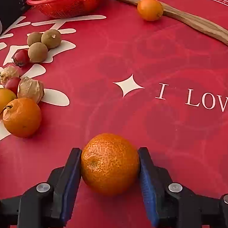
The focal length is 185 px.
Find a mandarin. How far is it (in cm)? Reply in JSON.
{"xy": [110, 164], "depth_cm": 9.5}
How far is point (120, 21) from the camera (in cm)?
24.4
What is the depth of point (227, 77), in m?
0.155
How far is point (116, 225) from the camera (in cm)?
10.2
